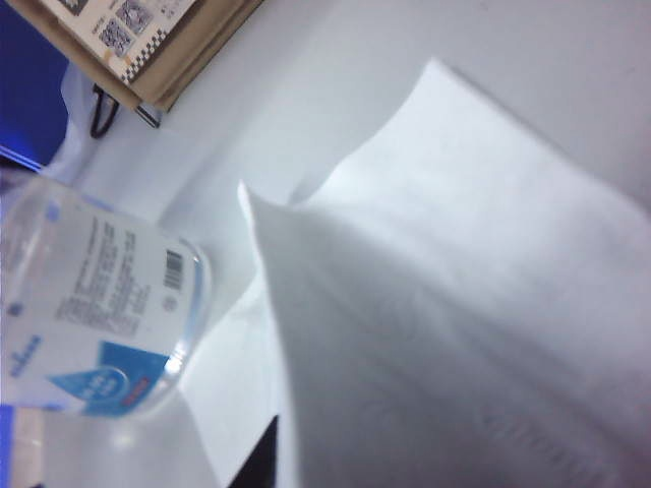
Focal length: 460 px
**Question:** Find the distance between the spot at (413, 190) and the camera.
**Answer:** 14.1 cm.

**Question:** What is the depth value of the spot at (7, 86)?
**Answer:** 47.7 cm from the camera.

**Question:** How do the spot at (168, 334) and the spot at (413, 220) compare, which is closer to the camera?
**Answer:** It's the spot at (413, 220).

